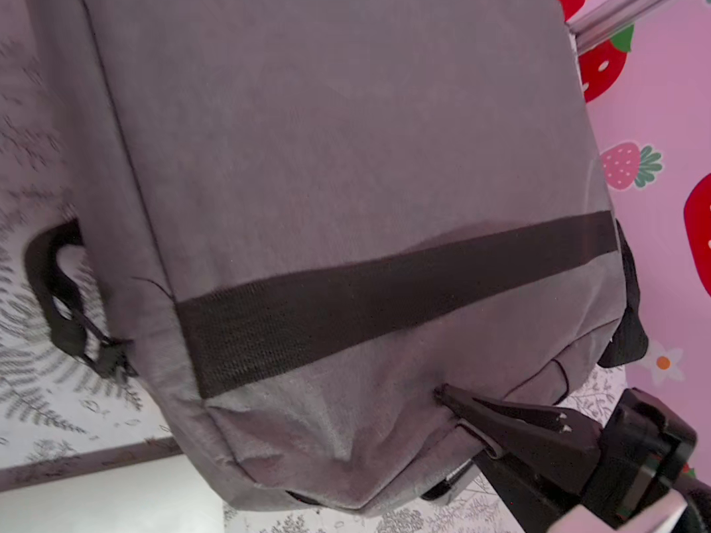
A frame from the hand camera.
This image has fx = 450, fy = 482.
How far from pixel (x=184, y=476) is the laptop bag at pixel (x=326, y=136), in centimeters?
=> 19.8 centimeters
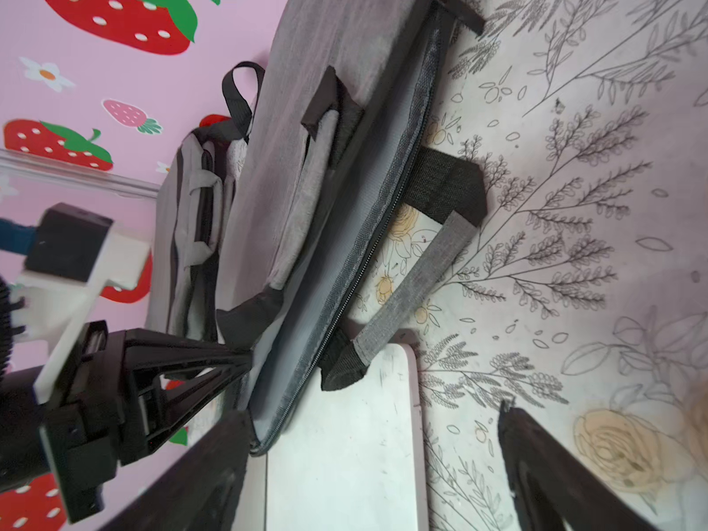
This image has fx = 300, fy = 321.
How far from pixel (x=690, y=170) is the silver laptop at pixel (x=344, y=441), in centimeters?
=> 23.1 centimeters
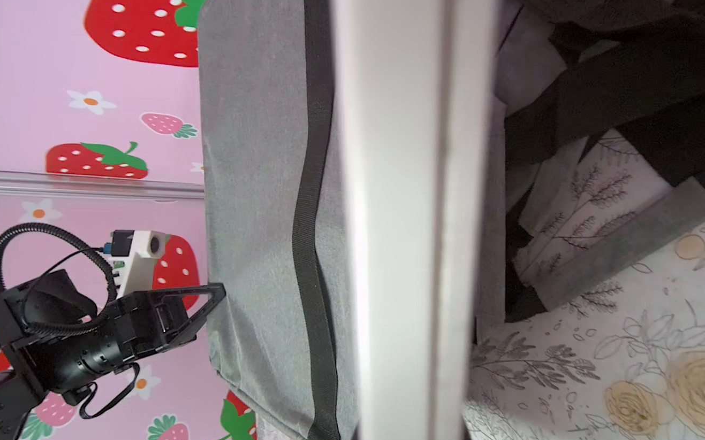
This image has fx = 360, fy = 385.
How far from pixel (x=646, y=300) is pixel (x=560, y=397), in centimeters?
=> 8.2 centimeters
